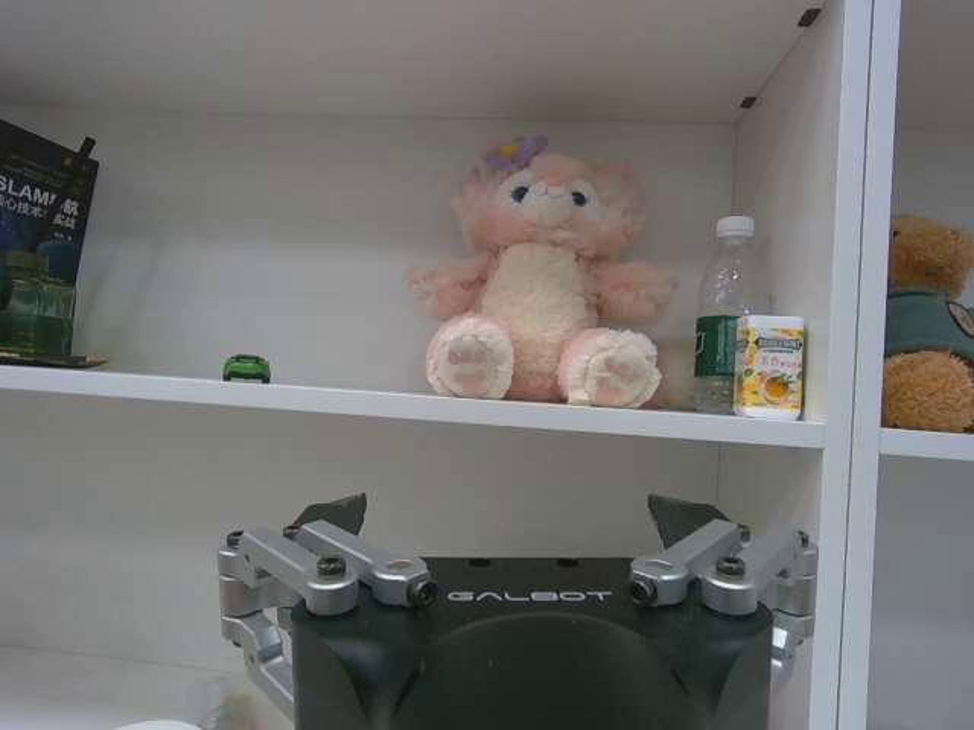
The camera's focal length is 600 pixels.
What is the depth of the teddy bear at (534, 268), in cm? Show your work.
Actual size ≈ 21.4 cm
Edges: (443, 263), (673, 278)
Size in the image = √((673 − 443)² + (278 − 263)²) = 230 px
Distance = focal length × actual size ÷ size in the image = 600 × 21.4 ÷ 230 = 55.8 cm
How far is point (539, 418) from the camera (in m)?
0.43
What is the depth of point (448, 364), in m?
0.46
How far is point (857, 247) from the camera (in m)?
0.42
